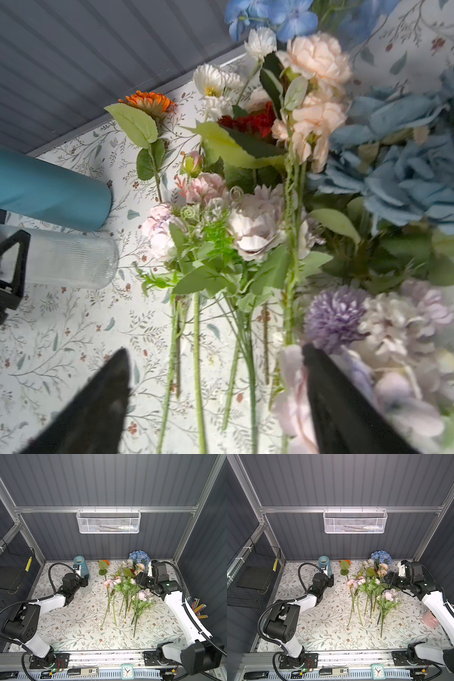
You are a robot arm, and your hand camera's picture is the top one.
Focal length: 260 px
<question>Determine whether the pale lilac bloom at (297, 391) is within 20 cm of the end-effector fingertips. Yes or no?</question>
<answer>yes</answer>
